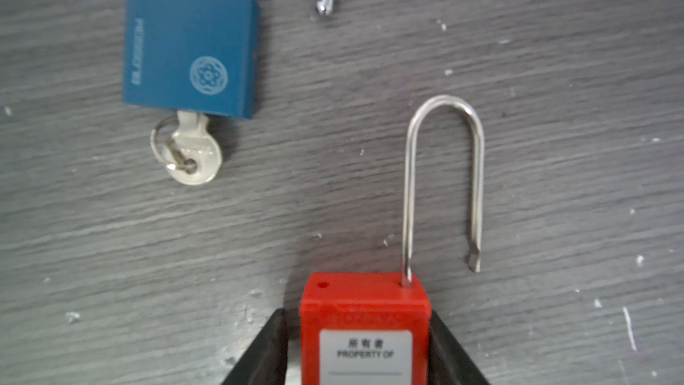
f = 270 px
**Question:** Which would a vertical shutter slit moving right-to-left across the frame expose last, the key near (197, 152) or the red padlock near (364, 340)?
**Answer:** The key

**Question:** When swapping the red padlock near (364, 340) and the blue padlock near (187, 49), which object travels toward the right of the frame: the blue padlock near (187, 49) or the red padlock near (364, 340)?
**Answer:** The blue padlock

**Question:** If one sentence says the key near (197, 152) is not left of centre and another says the key near (197, 152) is not right of centre, which sentence is correct, the first or the second?
**Answer:** The second

**Question:** If the picture loses rows of pixels from its bottom, does the key near (197, 152) outlast the red padlock near (364, 340)?
**Answer:** Yes

